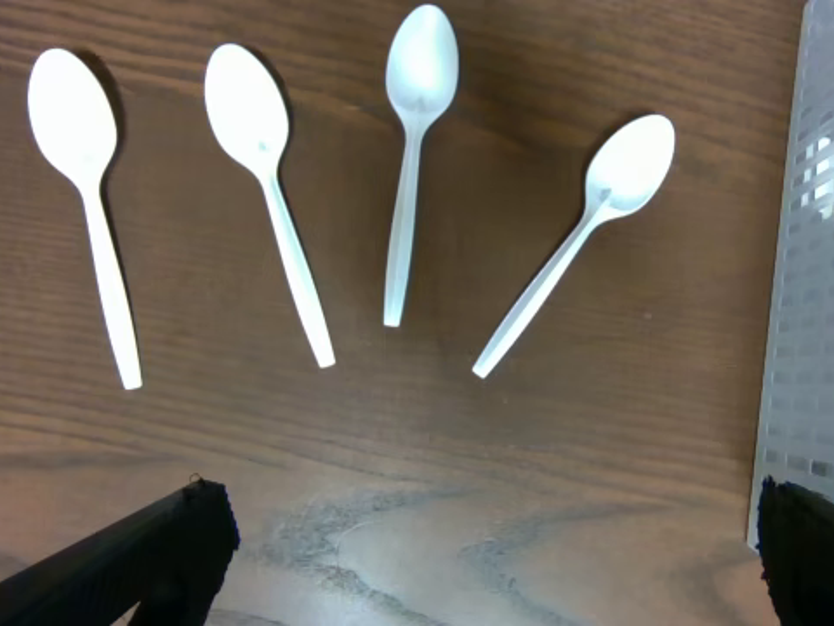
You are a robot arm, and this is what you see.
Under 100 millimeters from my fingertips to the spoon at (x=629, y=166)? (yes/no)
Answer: no
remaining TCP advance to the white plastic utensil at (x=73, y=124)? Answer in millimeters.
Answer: That'd be 220 millimeters.
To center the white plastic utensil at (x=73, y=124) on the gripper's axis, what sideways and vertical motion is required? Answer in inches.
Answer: It's 8.1 inches to the left and 1.4 inches up.
